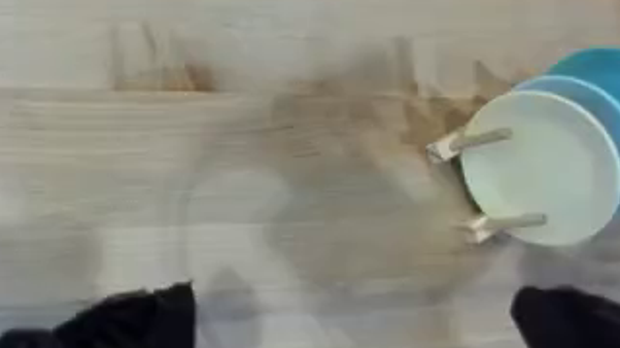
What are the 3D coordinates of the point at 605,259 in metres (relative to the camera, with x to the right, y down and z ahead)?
(0.245, 0.074, 0.639)

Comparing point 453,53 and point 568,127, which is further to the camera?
point 453,53

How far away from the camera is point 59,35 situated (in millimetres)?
450

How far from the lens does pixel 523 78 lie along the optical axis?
62.1 centimetres

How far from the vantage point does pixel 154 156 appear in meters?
0.470

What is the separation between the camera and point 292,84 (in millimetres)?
524

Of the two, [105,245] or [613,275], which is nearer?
[105,245]

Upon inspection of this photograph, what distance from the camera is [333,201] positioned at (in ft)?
1.732

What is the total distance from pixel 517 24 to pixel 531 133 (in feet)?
0.465

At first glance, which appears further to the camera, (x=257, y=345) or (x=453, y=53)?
(x=453, y=53)

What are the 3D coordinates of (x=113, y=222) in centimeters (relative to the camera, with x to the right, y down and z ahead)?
(-12.8, 3.1, 45.1)

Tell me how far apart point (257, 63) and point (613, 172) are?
24.2cm

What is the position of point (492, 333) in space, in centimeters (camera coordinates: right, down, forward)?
(14.2, 12.7, 57.9)

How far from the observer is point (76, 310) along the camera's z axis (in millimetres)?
431

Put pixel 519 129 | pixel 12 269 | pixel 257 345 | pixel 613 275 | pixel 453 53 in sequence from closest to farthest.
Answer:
1. pixel 12 269
2. pixel 257 345
3. pixel 519 129
4. pixel 453 53
5. pixel 613 275

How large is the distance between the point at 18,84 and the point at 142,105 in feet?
0.267

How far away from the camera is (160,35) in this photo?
0.482 meters

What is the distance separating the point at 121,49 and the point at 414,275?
27.2cm

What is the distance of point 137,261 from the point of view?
0.455m

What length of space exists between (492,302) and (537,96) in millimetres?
170

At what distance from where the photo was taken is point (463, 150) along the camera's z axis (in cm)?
56.1

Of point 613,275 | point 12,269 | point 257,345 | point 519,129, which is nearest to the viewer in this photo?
point 12,269

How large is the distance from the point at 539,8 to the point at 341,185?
239 mm
